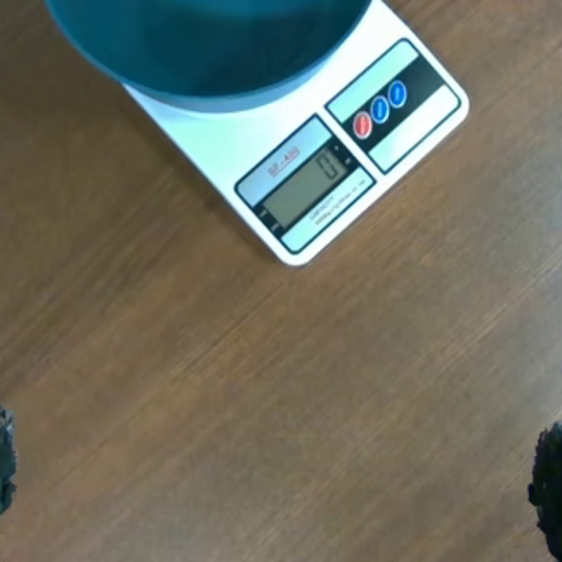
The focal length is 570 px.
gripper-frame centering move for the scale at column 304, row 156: Right: 0.5 inches, down: 1.0 inches
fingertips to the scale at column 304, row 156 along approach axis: 10.1 inches
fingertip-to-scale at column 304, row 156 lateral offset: Right: 0.5 inches
